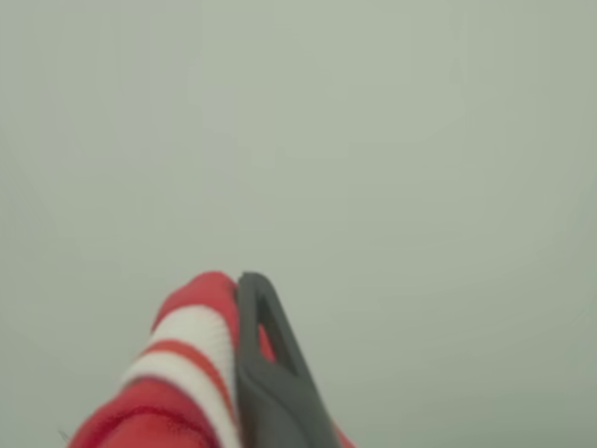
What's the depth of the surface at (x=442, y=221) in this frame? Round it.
63 centimetres
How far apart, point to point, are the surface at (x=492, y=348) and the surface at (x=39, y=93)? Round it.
59 centimetres
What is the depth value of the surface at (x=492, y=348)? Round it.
66 centimetres
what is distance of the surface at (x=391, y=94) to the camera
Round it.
60 centimetres
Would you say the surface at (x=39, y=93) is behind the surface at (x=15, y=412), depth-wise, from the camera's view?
No
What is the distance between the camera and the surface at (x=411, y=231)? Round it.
63 centimetres
